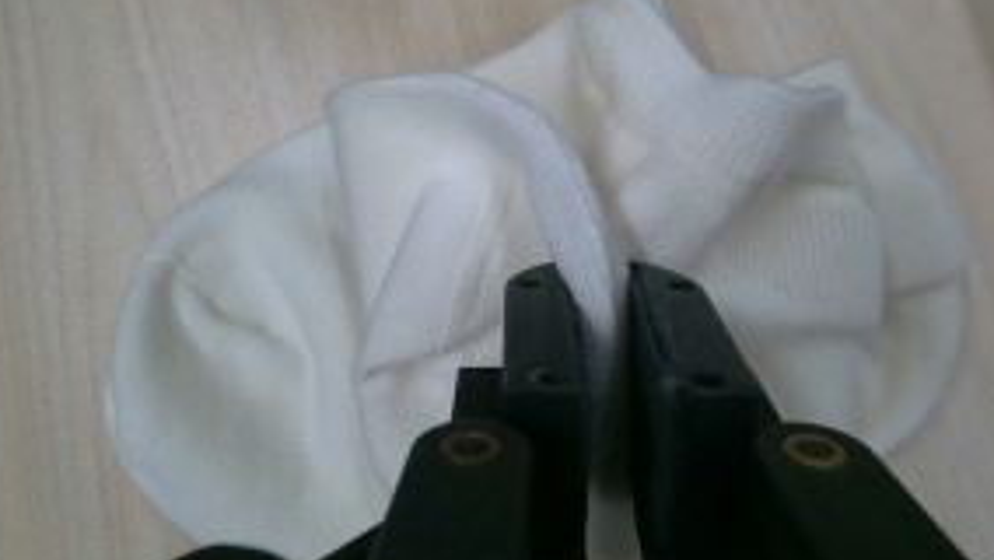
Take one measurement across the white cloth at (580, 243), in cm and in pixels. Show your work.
Actual size ≈ 14.8 cm
Edges: (116, 337), (929, 173)
Apparent size = √((929 - 116)² + (337 - 173)²) = 829 px
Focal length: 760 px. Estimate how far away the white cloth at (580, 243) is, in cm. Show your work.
Distance = focal length × actual size / apparent size = 760 × 14.8 / 829 = 13.6 cm
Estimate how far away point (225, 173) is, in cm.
15.4
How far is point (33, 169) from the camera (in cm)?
15.7
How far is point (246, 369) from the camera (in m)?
0.144
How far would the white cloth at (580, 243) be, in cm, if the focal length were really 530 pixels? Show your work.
Distance = focal length × actual size / apparent size = 530 × 14.8 / 829 = 9.5 cm
